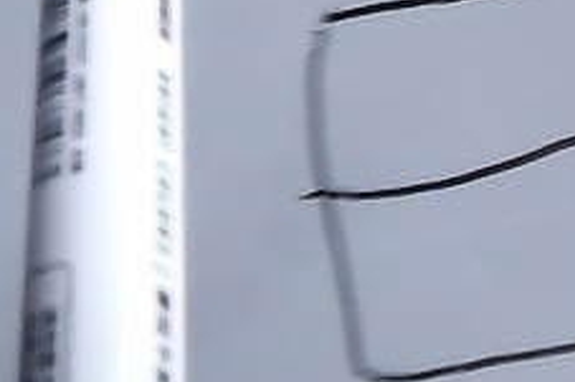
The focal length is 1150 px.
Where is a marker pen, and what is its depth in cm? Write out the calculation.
Position in the image: (97, 307)
Edges: (24, 292), (184, 302)
Size in pixels = sqrt((184 - 24)**2 + (302 - 292)**2) = 160 px
Physical size ~ 1.4 cm
Depth = focal length * physical size / size in pixels = 1150 * 1.4 / 160 = 10.1 cm
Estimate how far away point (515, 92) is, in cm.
29.8
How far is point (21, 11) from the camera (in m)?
0.330
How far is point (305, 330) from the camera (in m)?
0.344
